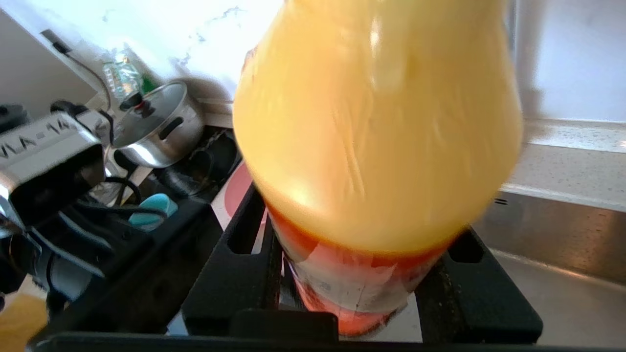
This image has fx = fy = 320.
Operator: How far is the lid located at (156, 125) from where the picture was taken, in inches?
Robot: ~31.5 inches
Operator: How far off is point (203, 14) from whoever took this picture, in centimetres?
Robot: ~65.5 centimetres
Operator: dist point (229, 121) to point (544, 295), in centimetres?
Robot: ~82.8 centimetres
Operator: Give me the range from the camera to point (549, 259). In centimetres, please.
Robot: ~54.0 centimetres
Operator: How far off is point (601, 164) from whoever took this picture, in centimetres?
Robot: ~42.6 centimetres
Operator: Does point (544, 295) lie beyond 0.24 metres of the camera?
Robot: yes
